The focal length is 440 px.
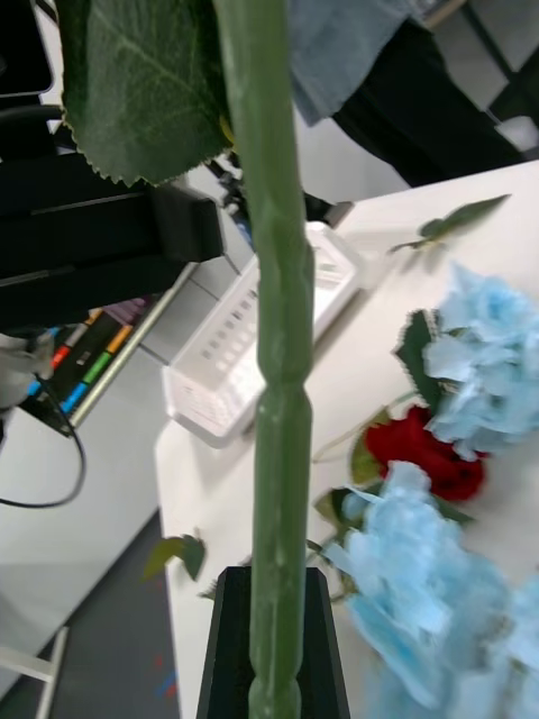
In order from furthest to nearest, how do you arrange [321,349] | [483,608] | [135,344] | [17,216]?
[135,344] > [321,349] > [483,608] > [17,216]

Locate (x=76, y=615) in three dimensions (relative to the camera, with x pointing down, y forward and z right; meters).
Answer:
(1.602, 2.753, -1.177)

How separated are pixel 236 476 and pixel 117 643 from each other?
2073 millimetres

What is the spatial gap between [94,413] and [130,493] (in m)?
0.57

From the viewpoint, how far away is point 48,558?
265.0 centimetres

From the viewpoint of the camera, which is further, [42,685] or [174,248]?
[42,685]

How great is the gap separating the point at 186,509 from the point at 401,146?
1.30m

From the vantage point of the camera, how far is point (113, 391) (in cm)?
245.2

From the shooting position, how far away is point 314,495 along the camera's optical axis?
47.2 cm

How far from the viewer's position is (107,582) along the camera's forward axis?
8.865 feet

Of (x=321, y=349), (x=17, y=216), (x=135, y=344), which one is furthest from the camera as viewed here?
(x=135, y=344)

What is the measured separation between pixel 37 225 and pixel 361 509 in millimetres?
249

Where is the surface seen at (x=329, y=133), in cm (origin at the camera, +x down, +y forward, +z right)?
(-124.0, 238.7, 35.8)

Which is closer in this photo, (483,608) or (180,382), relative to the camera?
(483,608)

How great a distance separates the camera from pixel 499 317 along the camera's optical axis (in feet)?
1.05

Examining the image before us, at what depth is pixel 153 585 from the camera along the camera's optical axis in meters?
2.22

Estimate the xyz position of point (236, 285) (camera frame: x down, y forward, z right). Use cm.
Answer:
(-14.8, 87.3, -5.4)

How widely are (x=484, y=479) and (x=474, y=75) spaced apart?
9.009 ft

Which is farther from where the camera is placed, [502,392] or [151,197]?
[502,392]

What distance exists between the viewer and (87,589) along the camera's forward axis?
2.78 meters

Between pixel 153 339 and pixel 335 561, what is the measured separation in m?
2.26

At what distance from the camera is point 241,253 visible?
240.3 cm

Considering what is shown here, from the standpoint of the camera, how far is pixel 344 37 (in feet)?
3.98
